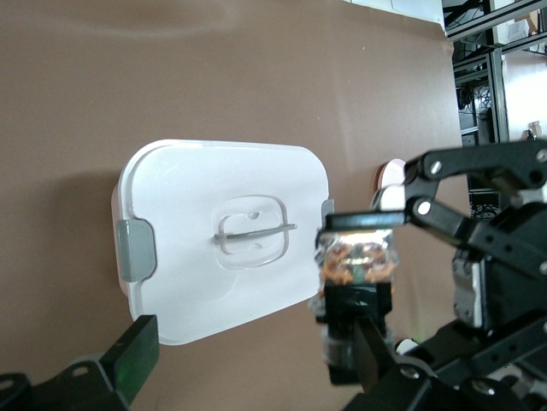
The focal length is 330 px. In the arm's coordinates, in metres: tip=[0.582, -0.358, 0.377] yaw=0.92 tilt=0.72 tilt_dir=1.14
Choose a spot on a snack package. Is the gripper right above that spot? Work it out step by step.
Snack package: pixel (359, 261)
Going straight down, the gripper lands at: (89, 270)
Gap right in the picture ≈ 0.036 m
Gap up in the picture ≈ 0.036 m
Picture right, in the arm's axes = (cos(yaw), sin(yaw)) = (cos(0.92), sin(0.92)) = (0.606, 0.796)
Picture up, in the arm's axes = (-sin(yaw), cos(yaw)) = (-0.796, 0.606)
Move = gap right × picture right + gap up × picture up = 0.036 × (0.606, 0.796) + 0.036 × (-0.796, 0.606) = (-0.007, 0.050) m
Goal = tip + move = (0.582, -0.358) + (-0.007, 0.050) = (0.575, -0.308) m
Distance to move = √((-0.007)² + 0.050²) = 0.050 m
Lined up (within 0.02 m)? 0.050 ≥ 0.02, so no
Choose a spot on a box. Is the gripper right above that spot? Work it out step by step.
Box: pixel (197, 197)
Going straight down, the gripper lands at: (89, 270)
Gap right in the picture ≈ 0.084 m
Gap up in the picture ≈ 0.091 m
Picture right, in the arm's axes = (cos(yaw), sin(yaw)) = (cos(0.92), sin(0.92)) = (0.606, 0.796)
Picture up, in the arm's axes = (-sin(yaw), cos(yaw)) = (-0.796, 0.606)
Move = gap right × picture right + gap up × picture up = 0.084 × (0.606, 0.796) + 0.091 × (-0.796, 0.606) = (-0.022, 0.122) m
Goal = tip + move = (0.582, -0.358) + (-0.022, 0.122) = (0.560, -0.236) m
Distance to move = √((-0.022)² + 0.122²) = 0.124 m
Lined up (within 0.02 m)? 0.124 ≥ 0.02, so no
